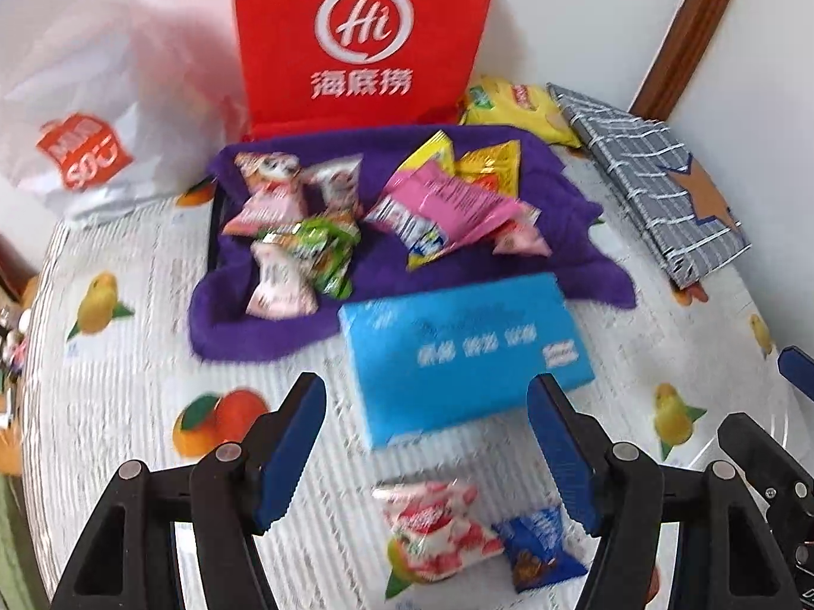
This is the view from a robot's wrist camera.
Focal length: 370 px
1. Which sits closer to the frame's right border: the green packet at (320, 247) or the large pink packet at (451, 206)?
the large pink packet
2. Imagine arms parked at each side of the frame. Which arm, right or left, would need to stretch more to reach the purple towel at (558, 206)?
left
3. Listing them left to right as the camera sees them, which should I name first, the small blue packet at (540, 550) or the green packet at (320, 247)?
the green packet
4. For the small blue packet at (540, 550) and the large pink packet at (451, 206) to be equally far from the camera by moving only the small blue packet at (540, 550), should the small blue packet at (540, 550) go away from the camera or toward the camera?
away from the camera
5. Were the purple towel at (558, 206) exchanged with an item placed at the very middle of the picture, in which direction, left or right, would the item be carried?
right
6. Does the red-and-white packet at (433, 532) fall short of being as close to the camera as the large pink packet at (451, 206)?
no
